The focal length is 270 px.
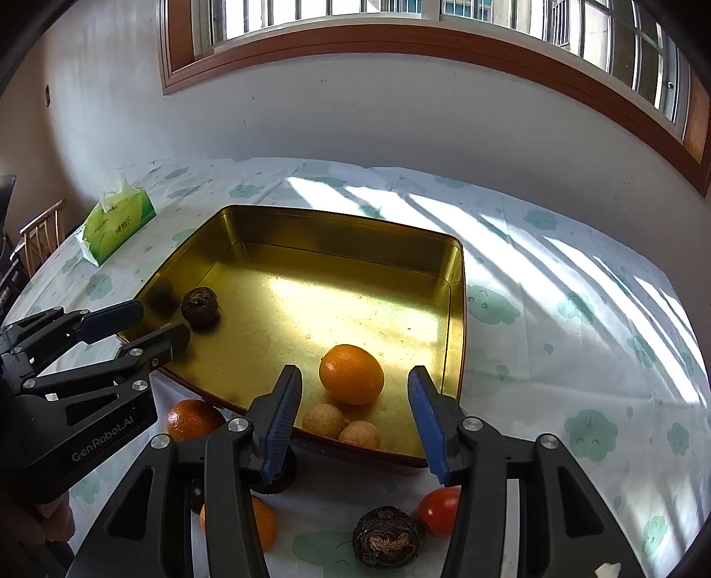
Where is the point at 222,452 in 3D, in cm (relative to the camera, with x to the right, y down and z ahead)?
(-3.6, 4.2, 6.1)

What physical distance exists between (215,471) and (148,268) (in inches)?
12.23

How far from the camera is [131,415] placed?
0.236ft

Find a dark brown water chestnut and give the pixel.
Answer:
(201, 307)

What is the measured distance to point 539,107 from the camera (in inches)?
12.74

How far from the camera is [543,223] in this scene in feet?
1.087

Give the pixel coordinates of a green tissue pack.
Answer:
[117,225]

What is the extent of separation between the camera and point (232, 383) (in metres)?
0.177

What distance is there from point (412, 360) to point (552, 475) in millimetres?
145

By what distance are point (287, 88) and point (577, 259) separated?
65.2 centimetres

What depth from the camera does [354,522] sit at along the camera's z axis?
11.8 cm

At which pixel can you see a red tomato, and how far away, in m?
(439, 511), 0.104 m

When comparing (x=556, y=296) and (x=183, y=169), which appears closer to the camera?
(x=556, y=296)

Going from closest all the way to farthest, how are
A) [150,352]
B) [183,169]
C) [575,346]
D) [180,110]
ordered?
1. [150,352]
2. [575,346]
3. [183,169]
4. [180,110]

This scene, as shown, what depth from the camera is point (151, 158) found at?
726 millimetres

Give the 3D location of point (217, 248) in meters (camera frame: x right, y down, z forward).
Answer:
(-0.143, -0.056, 0.258)

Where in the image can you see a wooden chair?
[42,240]

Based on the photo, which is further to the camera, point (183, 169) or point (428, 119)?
point (183, 169)

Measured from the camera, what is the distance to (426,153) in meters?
0.489

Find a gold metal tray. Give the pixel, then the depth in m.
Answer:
(338, 229), 0.242 m

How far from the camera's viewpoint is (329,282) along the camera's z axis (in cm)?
24.5

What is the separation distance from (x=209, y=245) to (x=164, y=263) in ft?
0.205
